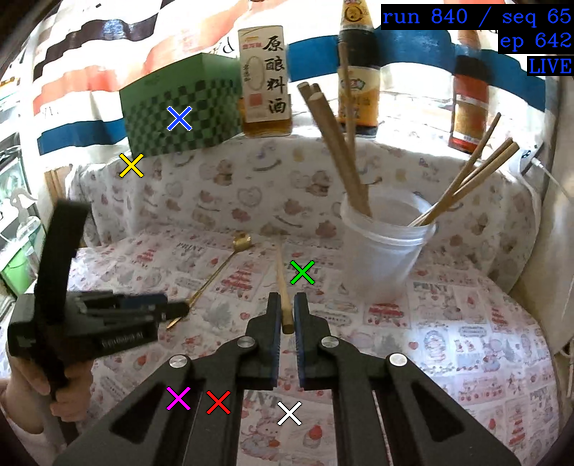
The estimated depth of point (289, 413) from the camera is 13 centimetres.
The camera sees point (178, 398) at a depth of 5 centimetres.
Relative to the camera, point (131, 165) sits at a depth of 32 centimetres.
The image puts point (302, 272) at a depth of 27 centimetres.
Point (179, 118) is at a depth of 24 centimetres.
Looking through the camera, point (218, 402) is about 5 centimetres away.
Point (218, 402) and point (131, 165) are 43 centimetres apart.
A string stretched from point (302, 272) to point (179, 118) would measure 26 centimetres.
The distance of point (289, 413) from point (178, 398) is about 13 centimetres.
